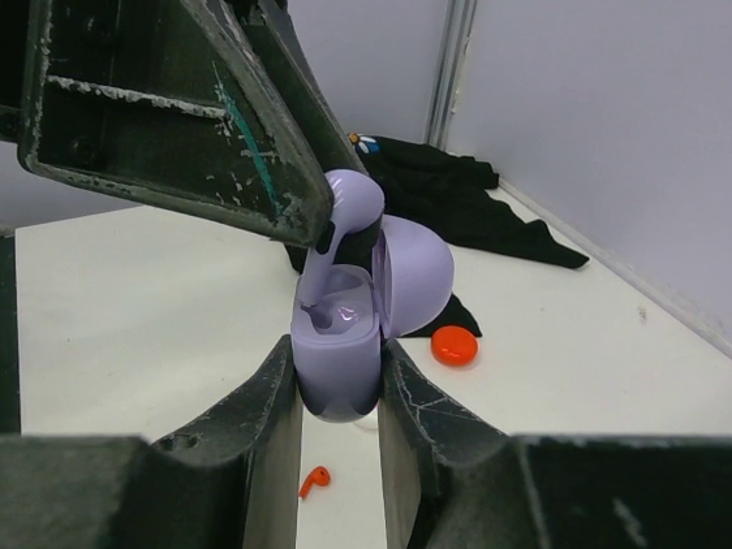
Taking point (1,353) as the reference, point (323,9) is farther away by 24 centimeters.
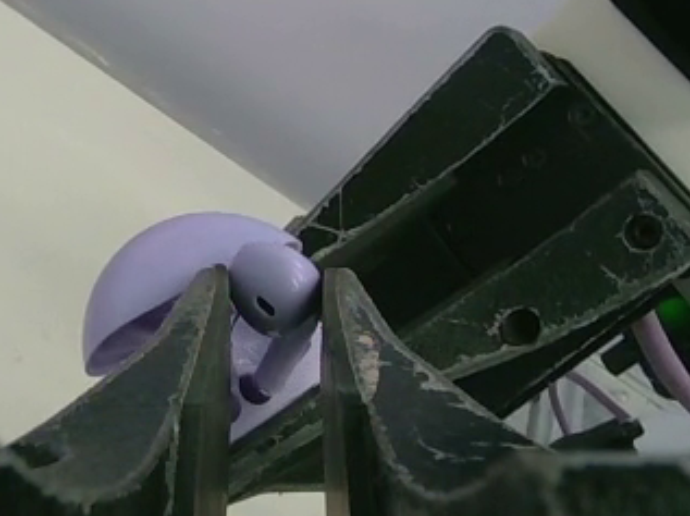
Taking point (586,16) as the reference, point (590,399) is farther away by 57 centimeters.
